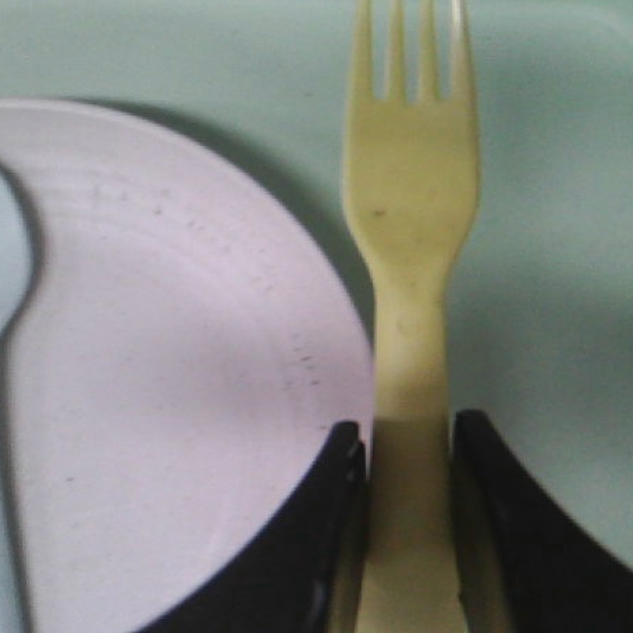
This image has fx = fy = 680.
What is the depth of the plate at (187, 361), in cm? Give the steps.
Actual span: about 10.5 cm
Opposite edges: (7, 372), (357, 320)
Span in the image = sqrt((357 - 7)^2 + (372 - 320)^2) = 354 px
Distance from the camera = focal length * actual span / span in the image = 680 * 10.5 / 354 = 20.2 cm
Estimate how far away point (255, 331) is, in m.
0.21
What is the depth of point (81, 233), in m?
0.21
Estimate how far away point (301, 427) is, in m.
0.21
